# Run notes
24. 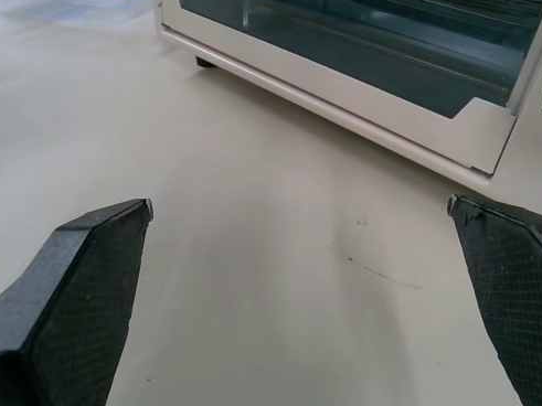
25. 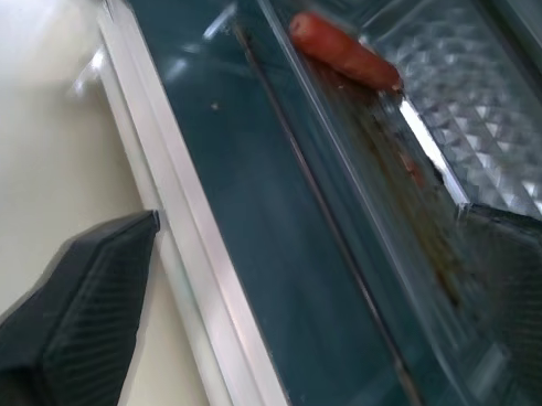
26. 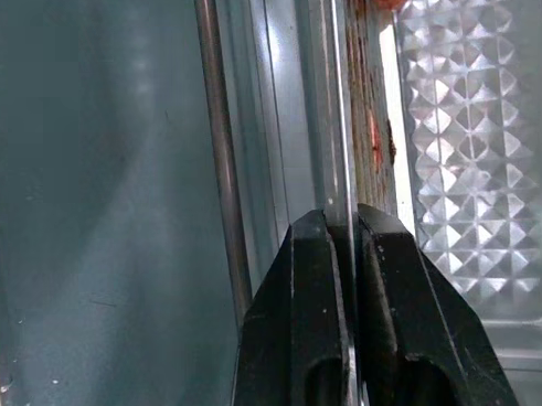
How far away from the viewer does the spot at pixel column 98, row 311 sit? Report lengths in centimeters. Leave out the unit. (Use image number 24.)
7.4
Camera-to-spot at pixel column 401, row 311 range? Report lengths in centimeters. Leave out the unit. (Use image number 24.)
17.3
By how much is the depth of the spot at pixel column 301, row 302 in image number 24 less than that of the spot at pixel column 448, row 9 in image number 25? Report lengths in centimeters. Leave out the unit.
14.8
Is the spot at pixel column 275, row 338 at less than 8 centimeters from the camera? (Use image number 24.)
nope
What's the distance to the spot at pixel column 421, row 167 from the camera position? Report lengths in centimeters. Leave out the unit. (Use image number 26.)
20.7
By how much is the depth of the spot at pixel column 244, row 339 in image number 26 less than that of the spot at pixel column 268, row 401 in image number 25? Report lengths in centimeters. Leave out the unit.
8.9
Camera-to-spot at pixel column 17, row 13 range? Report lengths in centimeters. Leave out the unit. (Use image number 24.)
43.9
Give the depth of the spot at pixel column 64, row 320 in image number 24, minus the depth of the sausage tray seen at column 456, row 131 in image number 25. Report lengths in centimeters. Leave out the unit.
-26.1
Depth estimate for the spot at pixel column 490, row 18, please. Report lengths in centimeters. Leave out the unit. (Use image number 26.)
19.0
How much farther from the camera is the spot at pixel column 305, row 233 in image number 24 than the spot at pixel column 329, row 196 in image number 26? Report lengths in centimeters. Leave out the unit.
12.7
